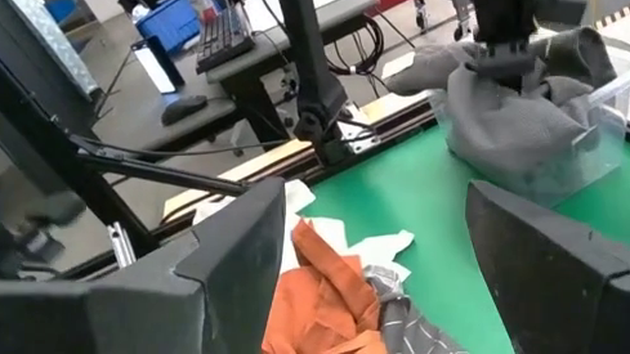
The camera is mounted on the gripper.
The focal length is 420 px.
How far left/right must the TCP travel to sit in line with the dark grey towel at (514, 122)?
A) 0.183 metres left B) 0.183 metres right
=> B
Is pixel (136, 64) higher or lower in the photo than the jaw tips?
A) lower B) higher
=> B
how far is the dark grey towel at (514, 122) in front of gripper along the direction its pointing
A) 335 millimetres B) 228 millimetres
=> A
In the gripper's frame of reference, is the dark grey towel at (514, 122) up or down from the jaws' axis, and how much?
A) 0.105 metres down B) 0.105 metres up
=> A
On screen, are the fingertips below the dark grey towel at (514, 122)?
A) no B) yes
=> B
